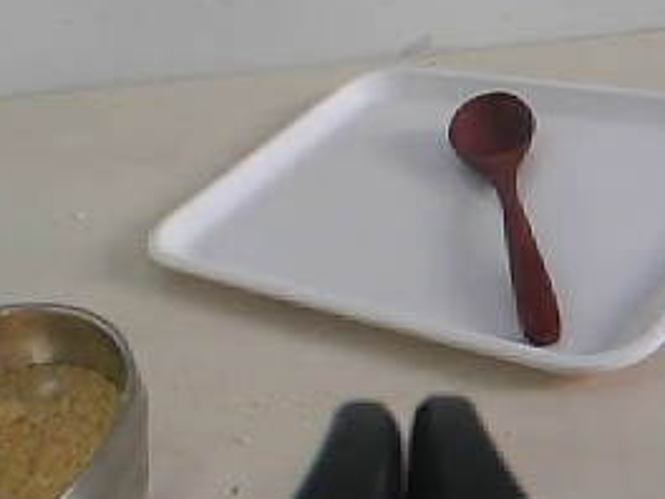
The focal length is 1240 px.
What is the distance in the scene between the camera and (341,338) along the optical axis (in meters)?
0.503

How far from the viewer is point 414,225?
557 millimetres

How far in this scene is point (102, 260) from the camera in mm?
604

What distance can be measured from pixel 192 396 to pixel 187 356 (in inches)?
1.08

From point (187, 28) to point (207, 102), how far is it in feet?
0.168

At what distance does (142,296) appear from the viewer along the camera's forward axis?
568 mm

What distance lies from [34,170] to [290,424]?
309 mm

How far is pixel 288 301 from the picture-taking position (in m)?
0.529

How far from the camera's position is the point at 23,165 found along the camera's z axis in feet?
2.366

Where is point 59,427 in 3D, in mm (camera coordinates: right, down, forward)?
(-91, 59, 428)

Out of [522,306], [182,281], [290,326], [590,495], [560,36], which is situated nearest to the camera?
[590,495]

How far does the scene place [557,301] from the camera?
1.584 ft

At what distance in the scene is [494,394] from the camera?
45.0cm

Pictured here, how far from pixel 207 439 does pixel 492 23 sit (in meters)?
0.327

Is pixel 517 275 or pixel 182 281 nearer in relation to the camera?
pixel 517 275

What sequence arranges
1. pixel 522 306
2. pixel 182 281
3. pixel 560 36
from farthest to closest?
1. pixel 560 36
2. pixel 182 281
3. pixel 522 306

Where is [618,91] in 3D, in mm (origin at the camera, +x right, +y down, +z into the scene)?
(140, -77, 596)

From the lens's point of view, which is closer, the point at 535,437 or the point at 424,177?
the point at 535,437

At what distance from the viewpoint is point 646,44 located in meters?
0.656

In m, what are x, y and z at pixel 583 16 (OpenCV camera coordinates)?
(0.139, -0.129, 0.676)

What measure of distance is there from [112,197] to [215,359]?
17.5 cm

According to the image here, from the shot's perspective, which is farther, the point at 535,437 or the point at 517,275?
the point at 517,275
